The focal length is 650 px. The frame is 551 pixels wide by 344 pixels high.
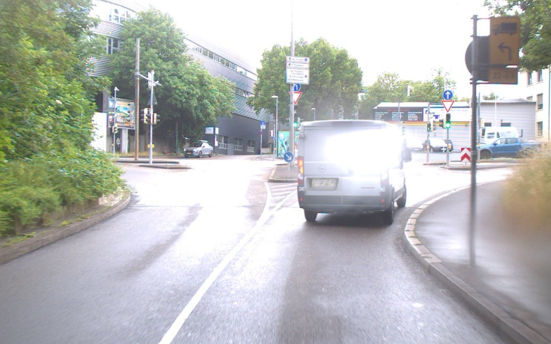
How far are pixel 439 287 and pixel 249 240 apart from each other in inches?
179

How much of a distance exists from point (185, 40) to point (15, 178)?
61.6 metres

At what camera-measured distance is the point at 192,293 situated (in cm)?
746

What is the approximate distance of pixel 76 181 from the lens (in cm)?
1458

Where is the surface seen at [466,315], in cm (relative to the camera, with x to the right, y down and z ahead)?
(195, 140, 660)

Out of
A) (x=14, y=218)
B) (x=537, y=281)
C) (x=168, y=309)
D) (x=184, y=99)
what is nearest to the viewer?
(x=168, y=309)

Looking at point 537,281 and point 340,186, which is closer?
point 537,281

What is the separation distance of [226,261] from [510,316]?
4.63 m

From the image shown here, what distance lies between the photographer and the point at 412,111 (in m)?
78.8

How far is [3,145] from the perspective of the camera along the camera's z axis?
1242 centimetres

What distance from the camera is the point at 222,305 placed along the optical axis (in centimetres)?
694

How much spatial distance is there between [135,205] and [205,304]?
11.4 metres

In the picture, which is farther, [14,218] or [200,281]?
[14,218]

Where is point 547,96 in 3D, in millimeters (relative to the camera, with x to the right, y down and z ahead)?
(32750, -8708, 77045)

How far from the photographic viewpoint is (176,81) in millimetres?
67065

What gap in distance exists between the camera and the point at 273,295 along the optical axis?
7.42 metres

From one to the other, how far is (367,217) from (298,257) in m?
3.74

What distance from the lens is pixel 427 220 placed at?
44.4ft

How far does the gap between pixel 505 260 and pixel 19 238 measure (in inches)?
290

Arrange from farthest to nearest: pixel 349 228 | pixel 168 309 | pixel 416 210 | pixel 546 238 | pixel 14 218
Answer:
1. pixel 416 210
2. pixel 349 228
3. pixel 14 218
4. pixel 546 238
5. pixel 168 309

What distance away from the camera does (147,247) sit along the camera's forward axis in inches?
424

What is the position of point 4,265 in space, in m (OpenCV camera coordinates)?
(-3.80, 1.25, 9.30)

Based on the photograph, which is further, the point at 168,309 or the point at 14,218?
the point at 14,218
